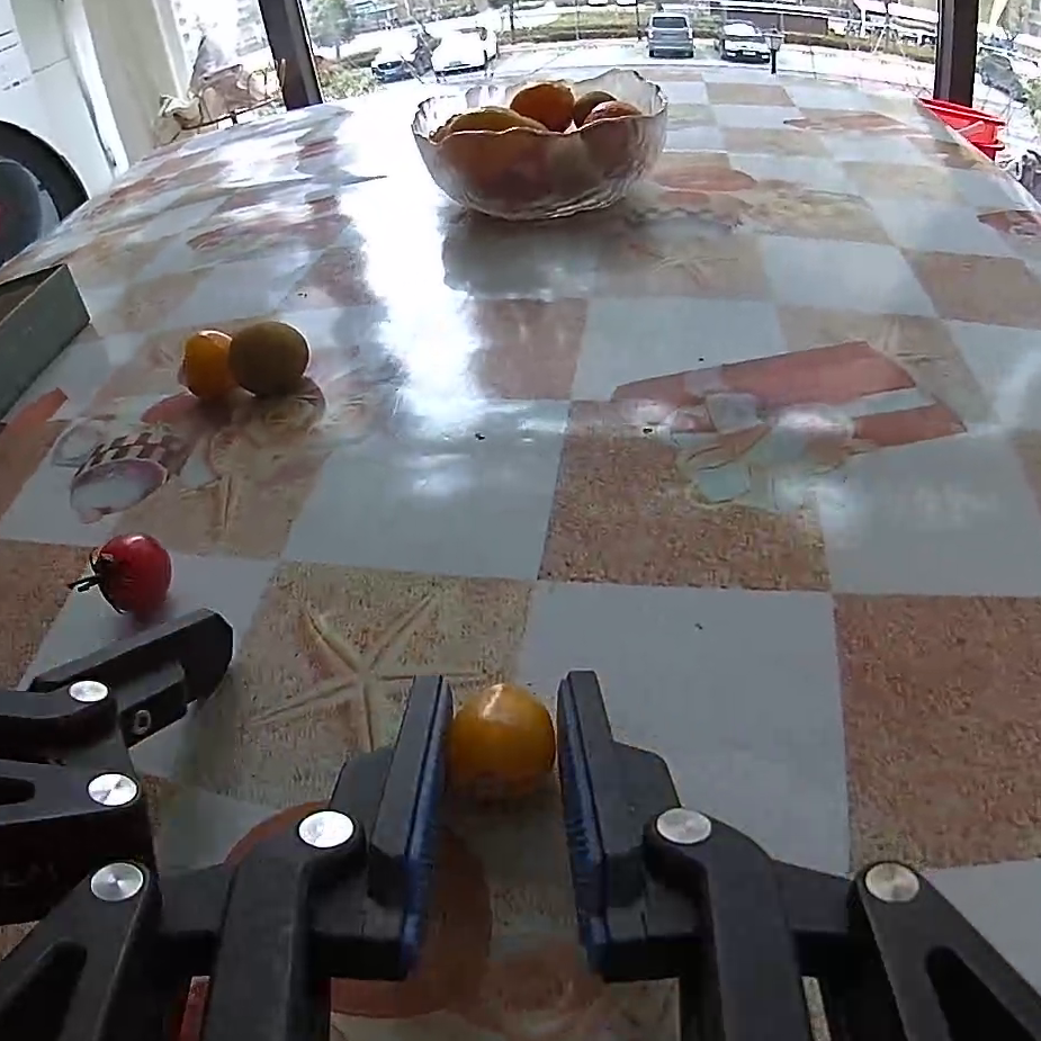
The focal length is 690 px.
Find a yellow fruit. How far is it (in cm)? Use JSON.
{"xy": [499, 738], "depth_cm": 11.3}
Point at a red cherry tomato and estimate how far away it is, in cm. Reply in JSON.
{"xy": [129, 565], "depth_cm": 15.4}
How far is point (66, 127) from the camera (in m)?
1.401
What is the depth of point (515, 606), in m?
0.151
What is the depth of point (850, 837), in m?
0.104
